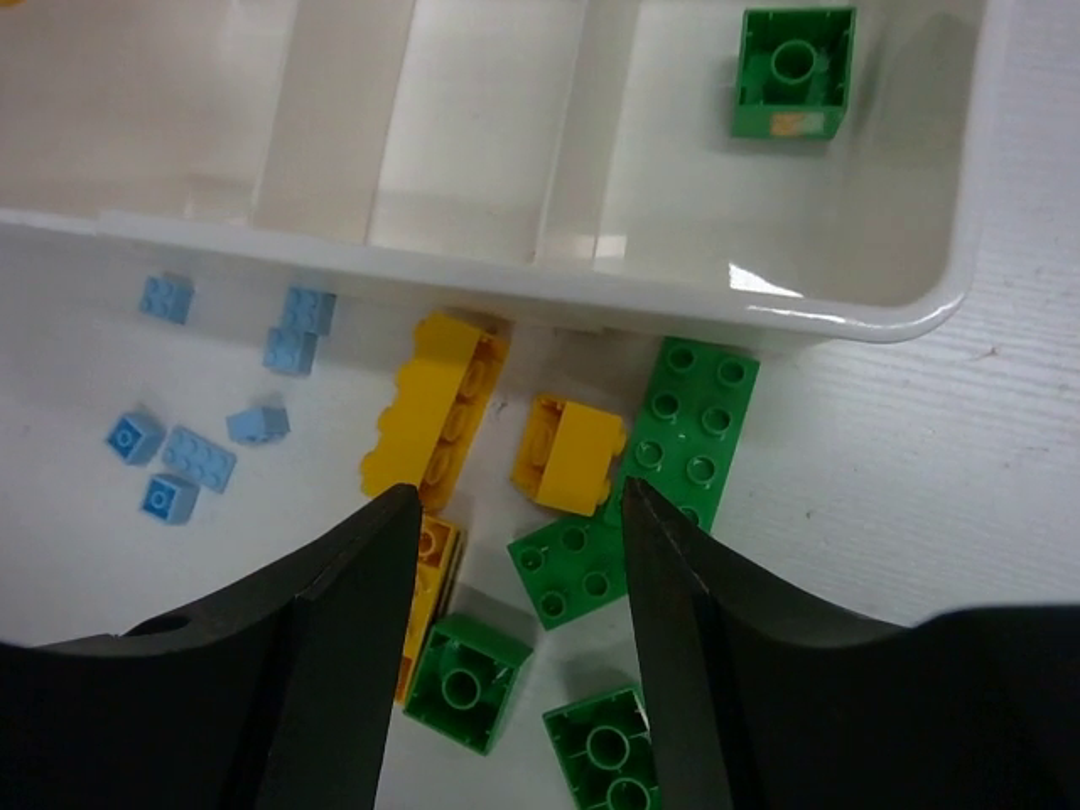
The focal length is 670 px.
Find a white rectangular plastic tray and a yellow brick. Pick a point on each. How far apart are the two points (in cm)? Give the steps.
White rectangular plastic tray: at (523, 159), depth ≈ 23.7 cm
Yellow brick: at (571, 442), depth ≈ 19.7 cm
Offset in the image plane ≈ 10.0 cm
Depth offset = 23.7 - 19.7 = 4.0 cm
Total distance = sqrt(offset in the image plane^2 + depth offset^2) = sqrt(10.0^2 + 4.0^2) = 10.8 cm
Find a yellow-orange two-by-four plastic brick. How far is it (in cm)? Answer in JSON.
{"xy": [441, 539], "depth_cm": 22.4}
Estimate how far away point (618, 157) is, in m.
0.23
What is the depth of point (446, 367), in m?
0.21
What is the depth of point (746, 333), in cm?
18.0
